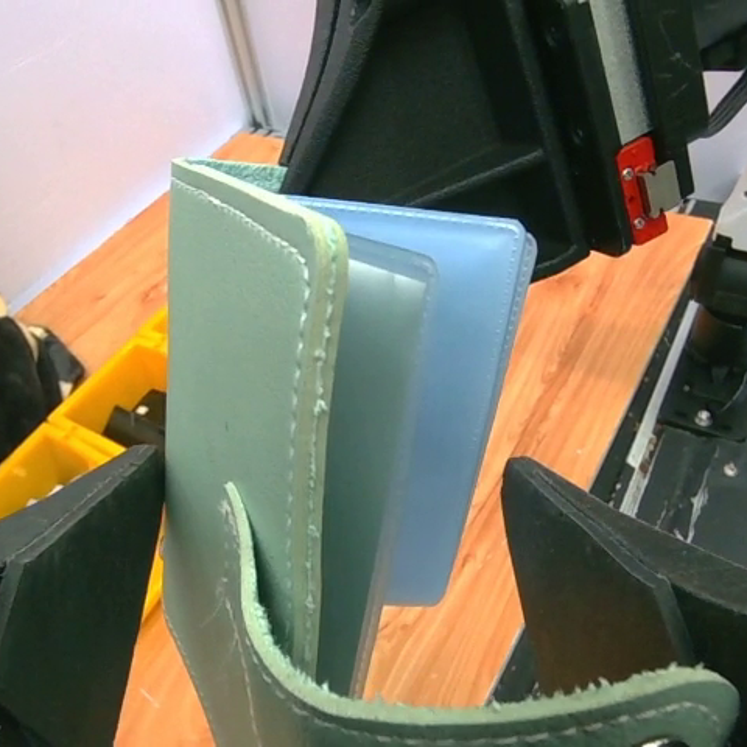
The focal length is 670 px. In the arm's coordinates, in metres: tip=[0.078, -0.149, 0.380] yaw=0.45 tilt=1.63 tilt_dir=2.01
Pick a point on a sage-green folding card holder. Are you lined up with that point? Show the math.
Sage-green folding card holder: pixel (259, 249)
Spot straight below the gripper: (334, 463)
Offset right in the image ≈ 0.005 m, ignoring height (the point only appears left of the landing spot because of the viewpoint)
Offset up in the image ≈ -0.020 m, ignoring height (the point only appears above the landing spot because of the viewpoint)
Image right, in the arm's axes = (cos(yaw), sin(yaw)) = (cos(0.45), sin(0.45)) = (0.900, 0.435)
Image up, in the arm's axes = (-sin(yaw), cos(yaw)) = (-0.435, 0.900)
Move = offset right * image right + offset up * image up = 0.005 * (0.900, 0.435) + (-0.020) * (-0.435, 0.900) = (0.013, -0.016) m
Target = tip + move = (0.078, -0.149) + (0.013, -0.016) = (0.091, -0.165) m
Distance to move = sqrt(0.013^2 + (-0.016)^2) = 0.021 m
Lined up (within 0.02 m)? 0.021 >= 0.02, so no
